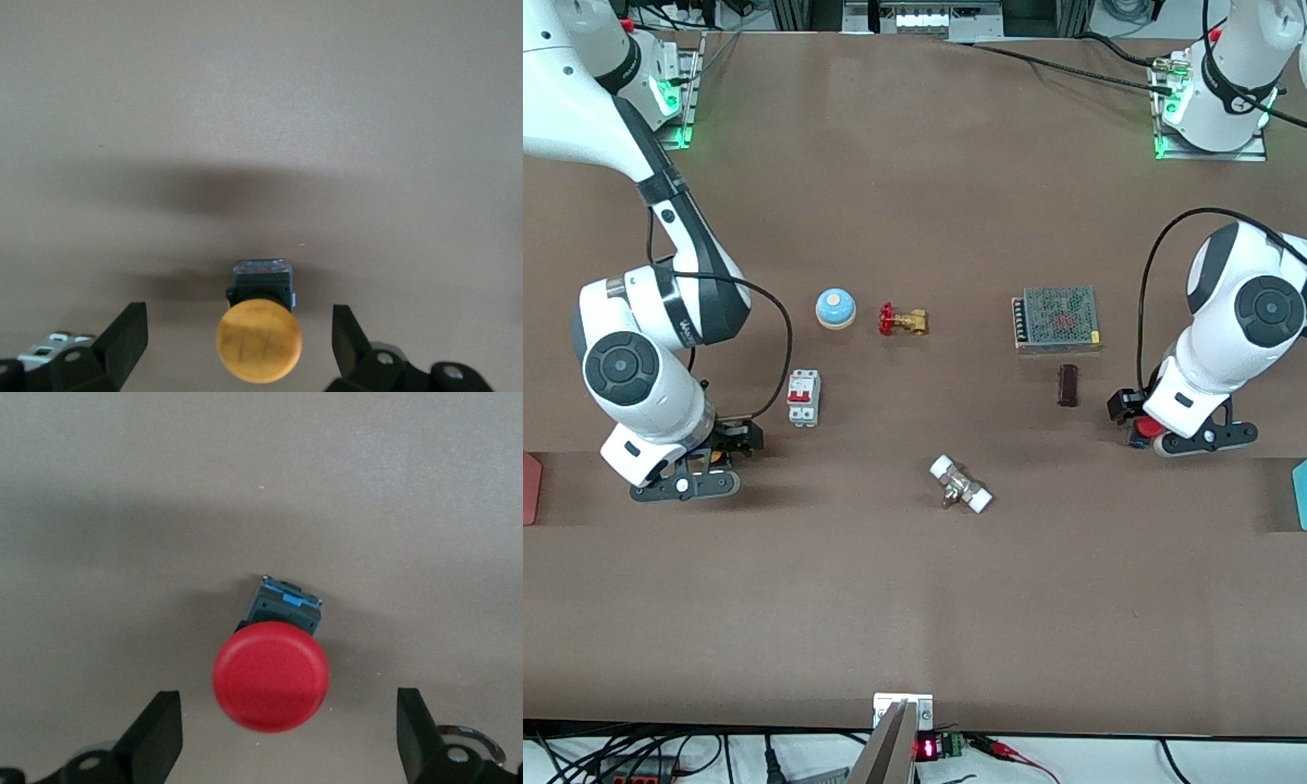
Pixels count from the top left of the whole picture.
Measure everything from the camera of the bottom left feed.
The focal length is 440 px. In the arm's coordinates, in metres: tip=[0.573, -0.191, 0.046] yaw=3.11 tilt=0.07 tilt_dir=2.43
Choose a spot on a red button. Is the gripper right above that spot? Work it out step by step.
Red button: at (270, 678)
Going straight down, the gripper lands at: (290, 706)
Offset right in the image ≈ -0.007 m
Offset up in the image ≈ 0.013 m
Image right, in the arm's axes = (cos(yaw), sin(yaw)) = (cos(3.11), sin(3.11)) = (-1.000, 0.032)
Image up, in the arm's axes = (-sin(yaw), cos(yaw)) = (-0.032, -1.000)
Move = offset right × image right + offset up × image up = -0.007 × (-1.000, 0.032) + 0.013 × (-0.032, -1.000) = (0.007, -0.013) m
New position = tip + move = (0.573, -0.191) + (0.007, -0.013) = (0.580, -0.204) m
Distance to move = √(0.007² + (-0.013)²) = 0.015 m
Lined up (within 0.02 m)? 0.015 < 0.02, so yes
